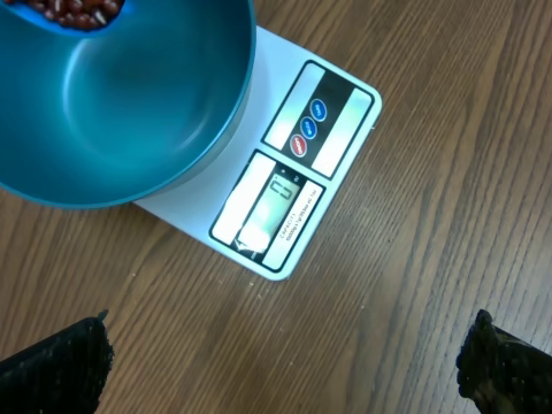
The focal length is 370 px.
Seen from the camera, the spot at pixel (122, 161) lies at a depth of 253 mm.
Measured from the camera, the spot at pixel (446, 347) is 252 mm away.
The actual distance between the spot at pixel (151, 383) and the spot at pixel (122, 161) is close to 157 mm.
From where the picture was taken, the spot at pixel (151, 383) is about 269 mm away.
